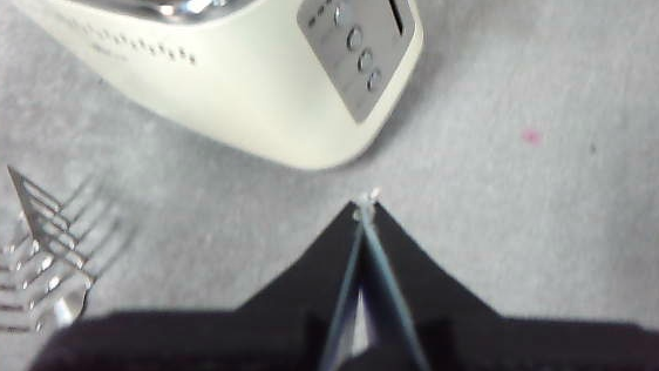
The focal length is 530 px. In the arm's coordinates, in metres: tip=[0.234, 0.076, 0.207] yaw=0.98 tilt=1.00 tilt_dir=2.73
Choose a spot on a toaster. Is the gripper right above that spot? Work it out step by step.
Toaster: at (267, 33)
Where the gripper would land: (463, 357)
Gap right in the picture ≈ -0.061 m
Gap up in the picture ≈ 0.111 m
Picture right, in the arm's axes = (cos(yaw), sin(yaw)) = (cos(0.98), sin(0.98)) = (0.557, 0.830)
Picture up, in the arm's axes = (-sin(yaw), cos(yaw)) = (-0.830, 0.557)
Move = gap right * picture right + gap up * picture up = -0.061 * (0.557, 0.830) + 0.111 * (-0.830, 0.557) = (-0.126, 0.011) m
Goal = tip + move = (0.234, 0.076) + (-0.126, 0.011) = (0.108, 0.087) m
Distance to move = sqrt((-0.126)^2 + 0.011^2) = 0.126 m
Lined up (within 0.02 m)? 0.126 >= 0.02, so no
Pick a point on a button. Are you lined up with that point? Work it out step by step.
Button: at (354, 36)
Where the gripper would land: (463, 357)
Gap right in the picture ≈ -0.034 m
Gap up in the picture ≈ 0.144 m
Picture right, in the arm's axes = (cos(yaw), sin(yaw)) = (cos(0.98), sin(0.98)) = (0.557, 0.830)
Picture up, in the arm's axes = (-sin(yaw), cos(yaw)) = (-0.830, 0.557)
Move = gap right * picture right + gap up * picture up = -0.034 * (0.557, 0.830) + 0.144 * (-0.830, 0.557) = (-0.138, 0.052) m
Goal = tip + move = (0.234, 0.076) + (-0.138, 0.052) = (0.096, 0.128) m
Distance to move = sqrt((-0.138)^2 + 0.052^2) = 0.147 m
Lined up (within 0.02 m)? 0.147 >= 0.02, so no
